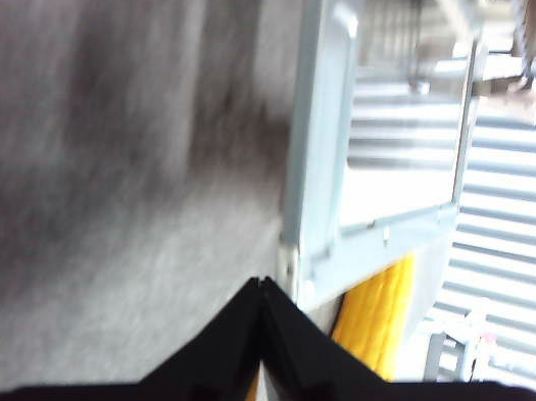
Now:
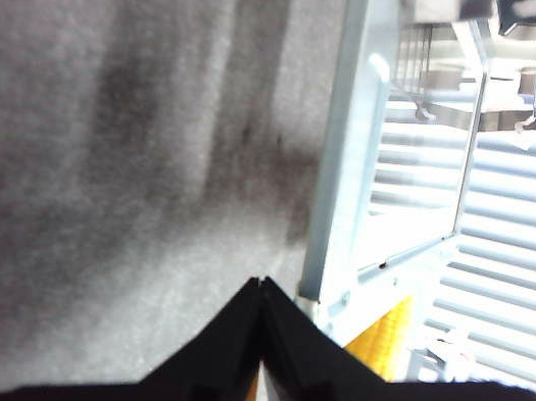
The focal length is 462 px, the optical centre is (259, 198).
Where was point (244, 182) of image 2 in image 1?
[229, 150]
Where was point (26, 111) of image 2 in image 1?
[6, 74]
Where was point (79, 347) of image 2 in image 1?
[75, 302]
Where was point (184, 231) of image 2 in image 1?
[171, 195]
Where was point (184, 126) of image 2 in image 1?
[163, 92]
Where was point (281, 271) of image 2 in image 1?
[274, 241]
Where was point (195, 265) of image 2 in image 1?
[185, 229]
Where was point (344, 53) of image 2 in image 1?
[307, 6]
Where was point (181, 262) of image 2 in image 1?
[170, 226]
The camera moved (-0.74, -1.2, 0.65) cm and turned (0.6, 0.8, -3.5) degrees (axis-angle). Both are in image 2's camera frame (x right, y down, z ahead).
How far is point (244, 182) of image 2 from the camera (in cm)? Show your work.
Match in image 1: (229, 150)
Lens distortion: small
Without the rotation = (229, 150) rotated by (-0.6, -0.8, 3.5) degrees = (225, 153)
Disparity in y = 153 - 182 = -29 px
Pixels from centre = 153 - 198 = -45 px
Depth = (focal length * move down - pixels from centre * move ahead) / disparity = (462 * (-1.2) - (-45) * 0.65) / (-29) = (-554.4 - (-29.25)) / (-29) = -525.15 / (-29) = 18.1 cm
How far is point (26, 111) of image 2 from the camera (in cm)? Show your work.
Match in image 1: (6, 74)
Lens distortion: small
Without the rotation = (6, 74) rotated by (-0.6, -0.8, 3.5) degrees = (6, 63)
Disparity in y = 63 - 111 = -48 px
Pixels from centre = 63 - 198 = -135 px
Depth = (focal length * move down - pixels from centre * move ahead) / disparity = (462 * (-1.2) - (-135) * 0.65) / (-48) = (-554.4 - (-87.75)) / (-48) = -466.65 / (-48) = 9.7 cm
